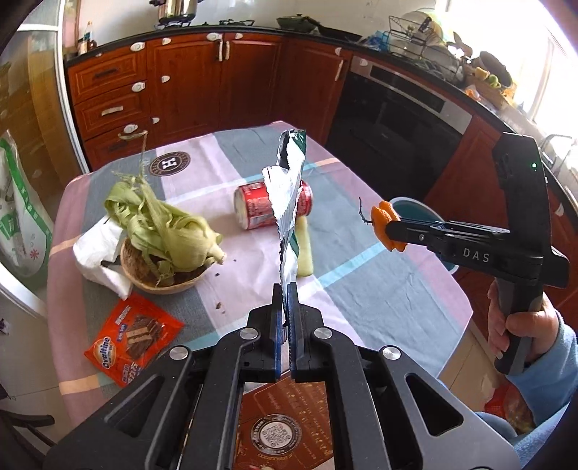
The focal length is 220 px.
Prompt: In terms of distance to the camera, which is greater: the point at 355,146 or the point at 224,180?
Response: point at 355,146

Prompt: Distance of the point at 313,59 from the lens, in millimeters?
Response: 910

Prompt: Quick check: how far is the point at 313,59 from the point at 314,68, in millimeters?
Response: 57

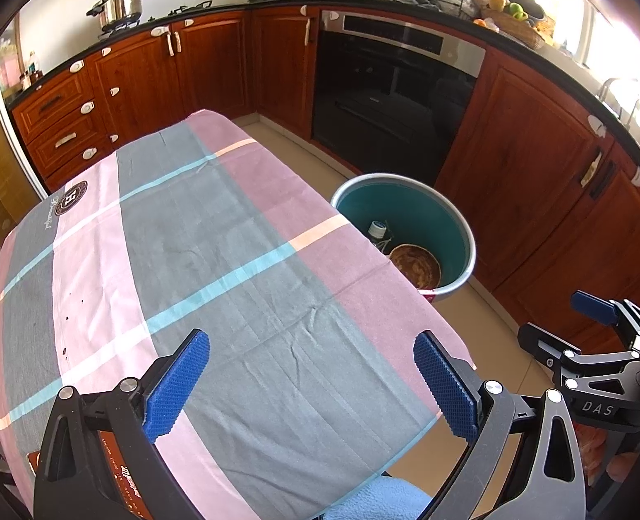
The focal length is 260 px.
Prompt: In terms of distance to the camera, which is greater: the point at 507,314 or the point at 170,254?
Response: point at 507,314

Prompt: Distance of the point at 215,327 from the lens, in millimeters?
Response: 191

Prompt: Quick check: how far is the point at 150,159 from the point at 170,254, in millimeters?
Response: 226

